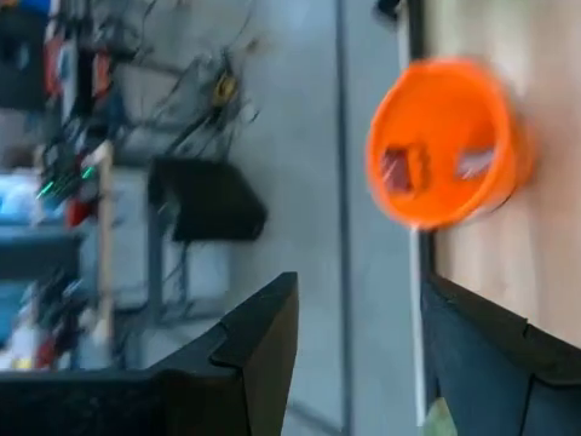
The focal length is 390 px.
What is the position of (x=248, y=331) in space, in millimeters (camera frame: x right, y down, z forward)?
(-7, 21, 72)

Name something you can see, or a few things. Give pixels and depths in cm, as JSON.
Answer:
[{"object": "orange basket", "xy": [443, 144], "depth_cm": 47.9}]

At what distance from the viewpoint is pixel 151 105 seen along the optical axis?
12.109ft

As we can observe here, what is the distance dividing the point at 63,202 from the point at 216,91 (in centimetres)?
135.6

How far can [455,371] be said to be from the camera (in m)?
0.082

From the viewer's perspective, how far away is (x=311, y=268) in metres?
2.120

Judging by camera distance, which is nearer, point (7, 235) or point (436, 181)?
point (436, 181)

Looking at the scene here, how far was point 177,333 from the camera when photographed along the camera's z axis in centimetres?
367.1

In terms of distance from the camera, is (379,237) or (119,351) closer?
(379,237)

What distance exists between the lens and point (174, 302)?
3004mm

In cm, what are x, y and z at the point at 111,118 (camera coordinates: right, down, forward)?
(-120.6, -67.9, 278.0)

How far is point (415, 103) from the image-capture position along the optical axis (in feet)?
1.418

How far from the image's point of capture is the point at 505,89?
17.61 inches

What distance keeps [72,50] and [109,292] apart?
61.45 inches

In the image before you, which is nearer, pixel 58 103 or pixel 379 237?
pixel 379 237

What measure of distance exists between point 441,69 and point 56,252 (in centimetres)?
406.9

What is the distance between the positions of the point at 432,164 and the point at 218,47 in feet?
9.776

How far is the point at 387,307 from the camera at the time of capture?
166.5cm
